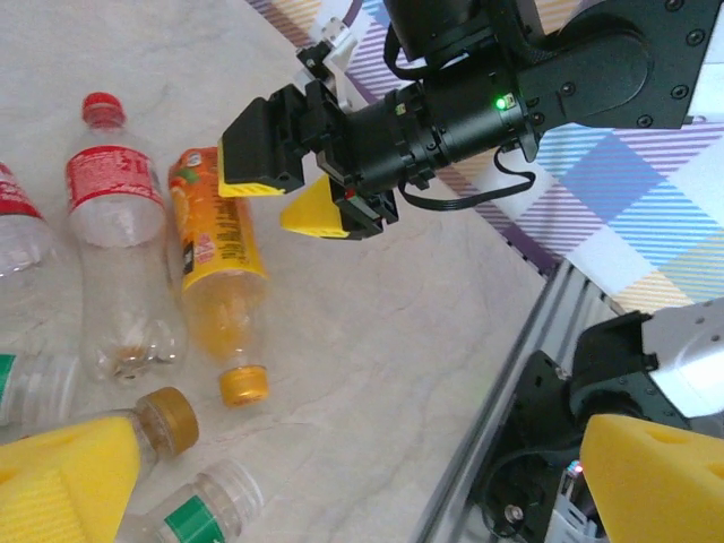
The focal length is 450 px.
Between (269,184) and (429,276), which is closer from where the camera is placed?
(269,184)

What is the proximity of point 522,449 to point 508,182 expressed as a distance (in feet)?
1.292

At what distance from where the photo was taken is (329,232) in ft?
1.153

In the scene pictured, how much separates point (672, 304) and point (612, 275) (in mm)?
83

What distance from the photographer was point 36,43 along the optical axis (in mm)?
419

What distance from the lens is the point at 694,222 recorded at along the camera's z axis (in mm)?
544

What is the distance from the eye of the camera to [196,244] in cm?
31.3

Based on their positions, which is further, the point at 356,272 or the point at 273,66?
the point at 273,66

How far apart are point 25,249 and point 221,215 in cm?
12.0

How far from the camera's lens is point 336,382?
0.360 metres

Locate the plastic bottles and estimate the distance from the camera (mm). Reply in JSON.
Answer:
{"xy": [170, 419], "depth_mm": 249}

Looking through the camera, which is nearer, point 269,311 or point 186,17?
point 269,311

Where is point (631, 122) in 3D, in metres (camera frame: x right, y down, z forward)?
(0.135, -0.073, 0.215)

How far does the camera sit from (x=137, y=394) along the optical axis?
0.287 meters

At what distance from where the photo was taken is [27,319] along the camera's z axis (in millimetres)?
282

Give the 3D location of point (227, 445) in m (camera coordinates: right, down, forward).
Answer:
(-0.085, 0.115, 0.295)

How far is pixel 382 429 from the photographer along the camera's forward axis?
0.355 meters

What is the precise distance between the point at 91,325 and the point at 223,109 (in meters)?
0.311
